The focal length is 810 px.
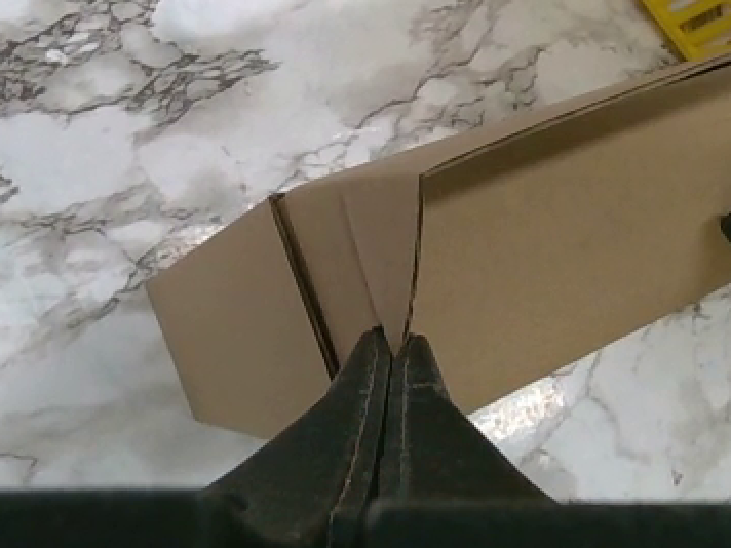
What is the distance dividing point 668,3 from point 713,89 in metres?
0.242

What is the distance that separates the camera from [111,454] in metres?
0.324

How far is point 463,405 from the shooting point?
178 millimetres

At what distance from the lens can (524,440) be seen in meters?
0.396

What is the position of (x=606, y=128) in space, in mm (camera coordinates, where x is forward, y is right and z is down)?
(205, 63, -38)

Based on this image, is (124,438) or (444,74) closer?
(124,438)

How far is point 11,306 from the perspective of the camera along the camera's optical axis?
31.6 cm

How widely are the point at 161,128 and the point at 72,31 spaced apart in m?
0.052

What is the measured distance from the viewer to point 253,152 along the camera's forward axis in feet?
1.181

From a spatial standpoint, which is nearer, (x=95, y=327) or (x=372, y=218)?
(x=372, y=218)

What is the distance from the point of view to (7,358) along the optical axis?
1.030 feet

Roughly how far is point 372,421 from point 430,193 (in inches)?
3.50

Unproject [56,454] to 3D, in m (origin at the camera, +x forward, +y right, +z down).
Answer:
(0.317, -0.117, 0.068)

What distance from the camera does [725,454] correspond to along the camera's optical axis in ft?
1.462

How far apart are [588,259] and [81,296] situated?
0.692ft

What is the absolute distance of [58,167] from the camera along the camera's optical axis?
1.077 ft

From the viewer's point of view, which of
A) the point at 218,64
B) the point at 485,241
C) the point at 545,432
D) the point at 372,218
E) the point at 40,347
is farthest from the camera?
the point at 545,432

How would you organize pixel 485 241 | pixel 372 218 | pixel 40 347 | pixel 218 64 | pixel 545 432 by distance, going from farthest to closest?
pixel 545 432 > pixel 218 64 > pixel 40 347 > pixel 485 241 > pixel 372 218

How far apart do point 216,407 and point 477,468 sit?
22.2 cm

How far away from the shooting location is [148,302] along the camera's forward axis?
33.6 cm

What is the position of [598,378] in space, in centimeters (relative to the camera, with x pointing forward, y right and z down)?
(41.7, 12.3, 5.5)

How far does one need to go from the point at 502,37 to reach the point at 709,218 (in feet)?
0.752

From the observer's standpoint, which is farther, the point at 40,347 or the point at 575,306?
the point at 40,347
